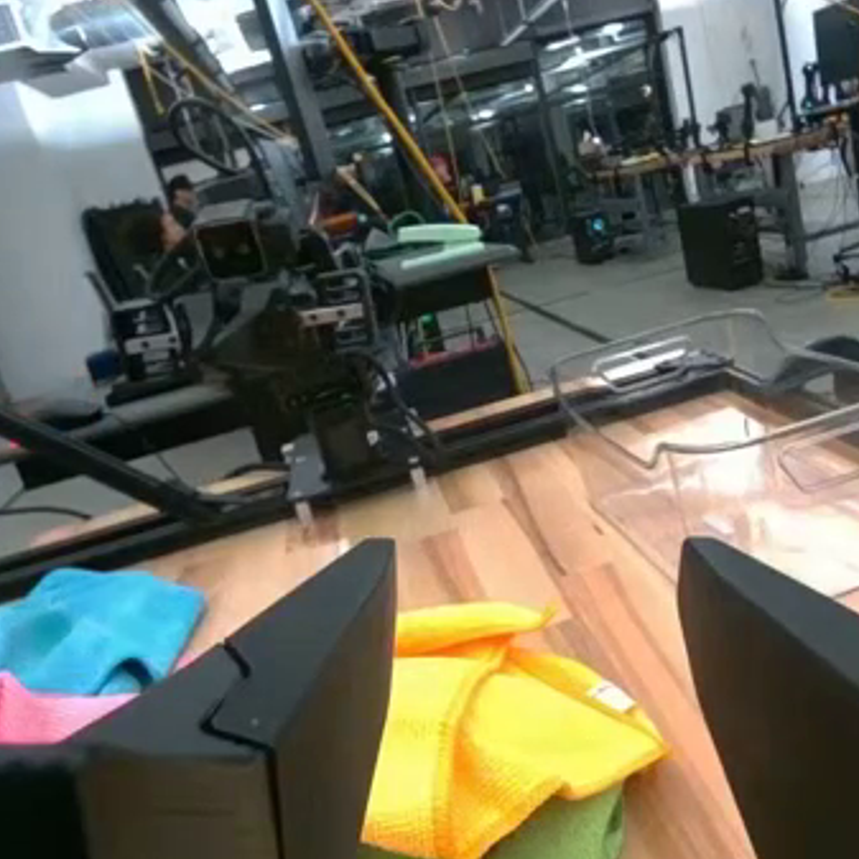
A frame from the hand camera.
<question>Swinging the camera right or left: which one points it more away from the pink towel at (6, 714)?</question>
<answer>right</answer>
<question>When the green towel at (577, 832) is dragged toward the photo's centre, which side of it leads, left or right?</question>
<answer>left</answer>
